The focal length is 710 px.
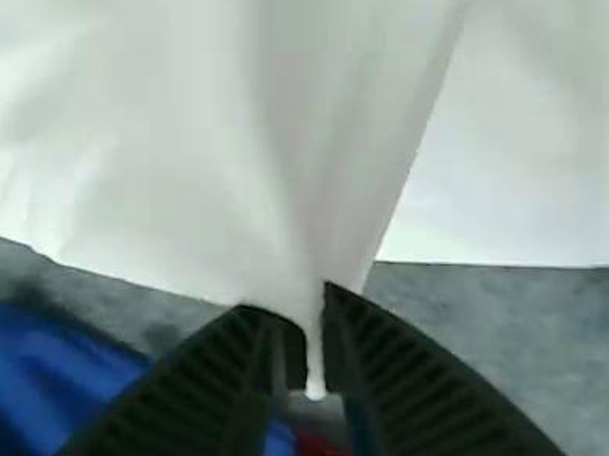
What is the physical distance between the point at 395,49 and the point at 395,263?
71 millimetres

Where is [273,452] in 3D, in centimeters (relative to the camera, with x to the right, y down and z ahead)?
(-1.0, 7.0, 22.9)

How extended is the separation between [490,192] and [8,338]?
0.499 feet

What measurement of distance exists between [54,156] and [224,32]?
0.201 feet

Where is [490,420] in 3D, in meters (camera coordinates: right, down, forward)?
(0.024, 0.025, 0.092)

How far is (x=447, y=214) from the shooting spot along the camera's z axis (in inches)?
8.46

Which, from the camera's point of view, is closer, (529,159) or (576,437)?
(529,159)

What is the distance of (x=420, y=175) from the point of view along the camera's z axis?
210 mm

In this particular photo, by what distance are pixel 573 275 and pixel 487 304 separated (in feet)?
0.09

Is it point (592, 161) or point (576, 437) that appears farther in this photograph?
point (576, 437)

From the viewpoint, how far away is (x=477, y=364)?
0.23m

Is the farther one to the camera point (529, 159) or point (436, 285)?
point (436, 285)

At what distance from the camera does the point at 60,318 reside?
0.804ft

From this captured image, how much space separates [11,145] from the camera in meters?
0.20

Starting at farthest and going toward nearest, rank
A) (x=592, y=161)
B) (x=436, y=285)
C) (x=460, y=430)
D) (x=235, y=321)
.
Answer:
(x=436, y=285) → (x=592, y=161) → (x=235, y=321) → (x=460, y=430)

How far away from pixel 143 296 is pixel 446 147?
0.359ft

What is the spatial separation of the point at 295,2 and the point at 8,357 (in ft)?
0.45

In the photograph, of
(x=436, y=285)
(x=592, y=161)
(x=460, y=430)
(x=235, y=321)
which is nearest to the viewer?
(x=460, y=430)

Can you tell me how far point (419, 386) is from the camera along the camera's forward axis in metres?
0.10

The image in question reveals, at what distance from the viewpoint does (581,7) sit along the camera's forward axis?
186mm

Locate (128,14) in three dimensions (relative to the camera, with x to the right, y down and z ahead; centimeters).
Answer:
(-4.7, -5.7, 19.1)

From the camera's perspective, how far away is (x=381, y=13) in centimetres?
18.2

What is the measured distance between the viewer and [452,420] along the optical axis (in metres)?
0.09
